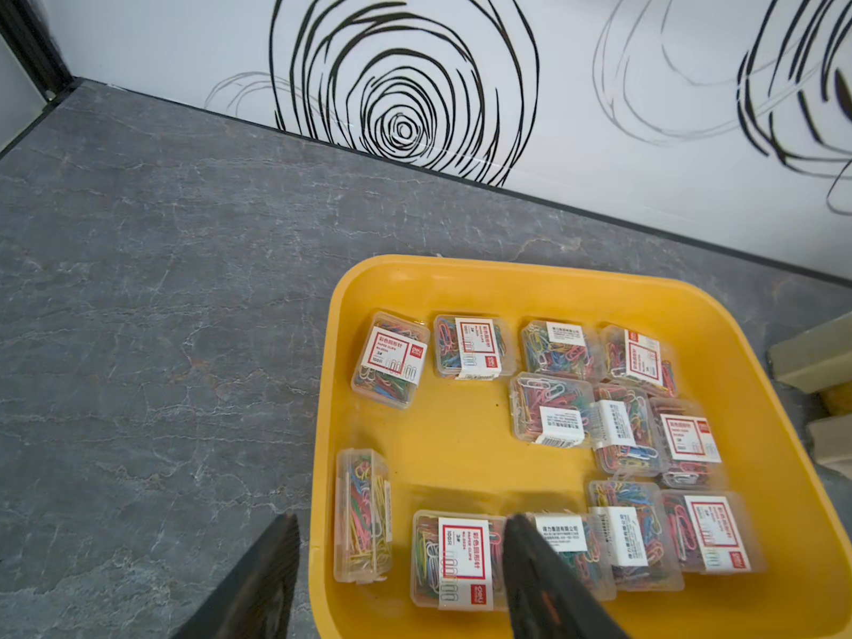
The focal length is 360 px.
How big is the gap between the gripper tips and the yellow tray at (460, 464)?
20.3 cm away.
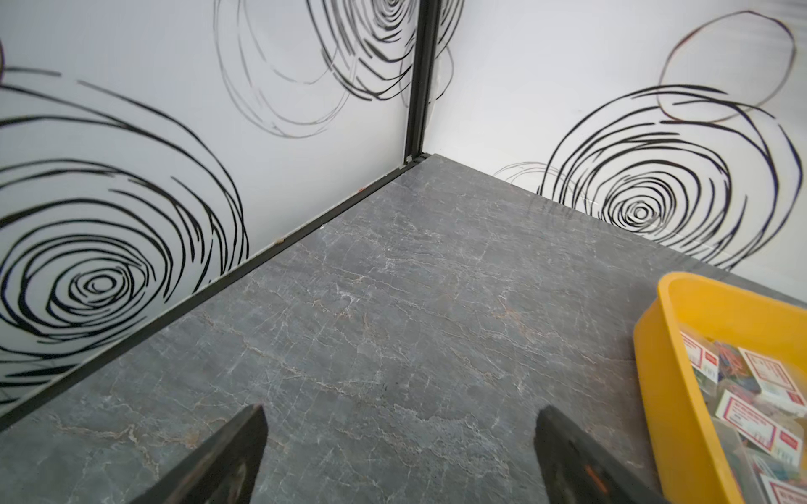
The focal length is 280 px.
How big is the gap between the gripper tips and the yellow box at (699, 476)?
21.7 cm away.
